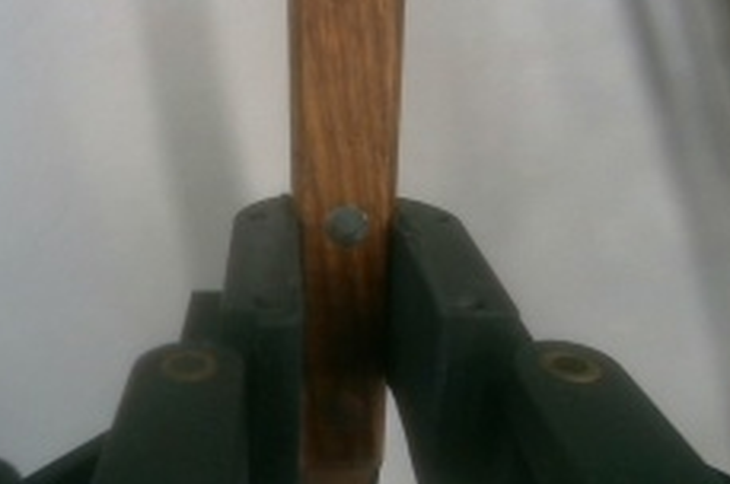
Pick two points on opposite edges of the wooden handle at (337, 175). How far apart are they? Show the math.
True size ≈ 1.2 cm
Edge pixels: (294, 175), (393, 175)
Apparent size = 393 − 294 = 99 px
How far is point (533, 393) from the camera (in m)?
0.064
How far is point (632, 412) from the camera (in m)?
0.061
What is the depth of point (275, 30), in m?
0.170
